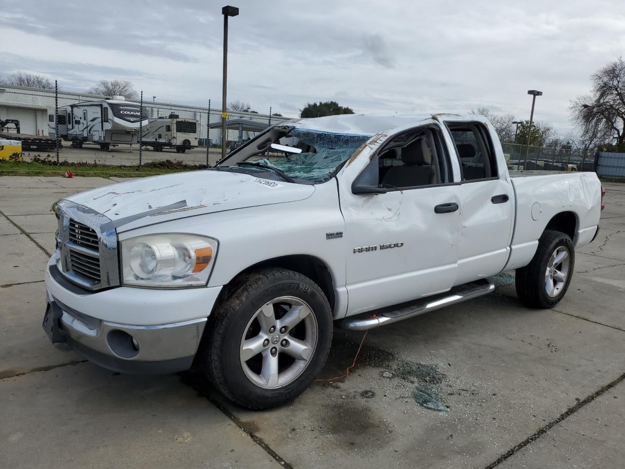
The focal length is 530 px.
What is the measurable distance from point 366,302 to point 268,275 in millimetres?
849

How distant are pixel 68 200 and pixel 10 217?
562 centimetres

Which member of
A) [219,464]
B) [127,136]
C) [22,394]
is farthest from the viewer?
[127,136]

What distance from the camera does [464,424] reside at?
3.04 metres

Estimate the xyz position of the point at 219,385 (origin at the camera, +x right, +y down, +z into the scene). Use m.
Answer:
(-0.50, 0.82, 2.87)

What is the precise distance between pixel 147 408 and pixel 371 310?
1.61 meters

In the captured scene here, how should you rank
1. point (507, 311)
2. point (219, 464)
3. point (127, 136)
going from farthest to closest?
point (127, 136) → point (507, 311) → point (219, 464)

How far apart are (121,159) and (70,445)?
71.7 ft

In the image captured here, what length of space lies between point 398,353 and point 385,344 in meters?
0.20

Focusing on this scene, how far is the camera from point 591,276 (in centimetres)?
664

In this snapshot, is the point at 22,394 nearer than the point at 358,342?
Yes

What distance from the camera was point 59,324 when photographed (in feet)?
9.73

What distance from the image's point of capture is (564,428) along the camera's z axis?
3.04m

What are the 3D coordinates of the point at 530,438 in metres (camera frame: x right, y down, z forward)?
(1.20, 1.13, 2.92)

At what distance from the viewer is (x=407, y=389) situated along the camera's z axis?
3.45m

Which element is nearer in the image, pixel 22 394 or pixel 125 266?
pixel 125 266

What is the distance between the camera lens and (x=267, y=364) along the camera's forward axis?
3.05 m

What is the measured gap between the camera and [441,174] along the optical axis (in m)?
4.00

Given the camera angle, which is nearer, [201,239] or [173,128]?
[201,239]

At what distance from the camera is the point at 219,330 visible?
276cm

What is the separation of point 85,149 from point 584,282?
2885cm

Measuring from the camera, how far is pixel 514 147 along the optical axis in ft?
105

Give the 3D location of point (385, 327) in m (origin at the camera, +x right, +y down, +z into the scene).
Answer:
(0.63, 0.80, 4.57)
